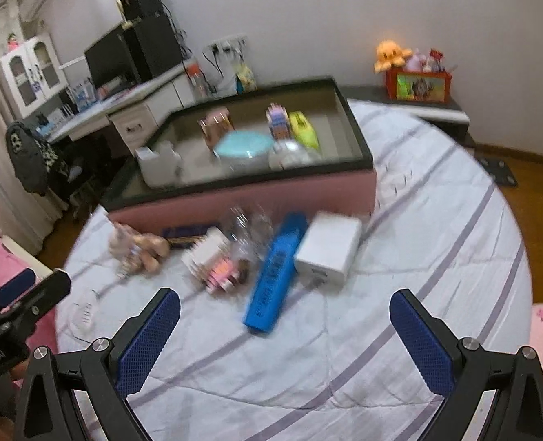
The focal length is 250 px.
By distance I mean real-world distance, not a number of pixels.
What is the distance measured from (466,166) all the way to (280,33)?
1.291 m

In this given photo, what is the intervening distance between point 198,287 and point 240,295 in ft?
0.131

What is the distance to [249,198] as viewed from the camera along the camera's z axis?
0.215 m

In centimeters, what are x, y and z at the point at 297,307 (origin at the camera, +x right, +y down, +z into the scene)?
(1.8, 6.3, 17.5)

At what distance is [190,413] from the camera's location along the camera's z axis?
132 mm

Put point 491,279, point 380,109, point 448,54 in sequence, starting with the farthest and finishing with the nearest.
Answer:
point 448,54
point 380,109
point 491,279

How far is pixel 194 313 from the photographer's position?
7.44 inches

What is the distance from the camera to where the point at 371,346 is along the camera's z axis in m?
0.140

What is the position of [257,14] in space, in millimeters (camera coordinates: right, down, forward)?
(-92, -1105, 1017)

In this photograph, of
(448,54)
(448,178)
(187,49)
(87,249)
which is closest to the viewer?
(448,178)

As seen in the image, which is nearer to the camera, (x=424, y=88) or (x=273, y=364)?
(x=273, y=364)

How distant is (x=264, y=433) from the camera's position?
0.380 ft

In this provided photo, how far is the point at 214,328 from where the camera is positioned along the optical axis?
6.96 inches

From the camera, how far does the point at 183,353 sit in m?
0.165

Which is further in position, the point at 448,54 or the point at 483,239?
the point at 448,54

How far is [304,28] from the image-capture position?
40.69 inches

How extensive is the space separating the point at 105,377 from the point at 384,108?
42.8 centimetres

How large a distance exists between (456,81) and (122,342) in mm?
1626

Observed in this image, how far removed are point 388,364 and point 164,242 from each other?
217 mm

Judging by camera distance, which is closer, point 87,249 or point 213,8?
point 87,249

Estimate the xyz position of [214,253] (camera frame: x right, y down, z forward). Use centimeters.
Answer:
(-4.6, 2.6, 19.9)

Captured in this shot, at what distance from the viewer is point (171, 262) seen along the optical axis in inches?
9.12

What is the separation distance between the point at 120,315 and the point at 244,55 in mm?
1463
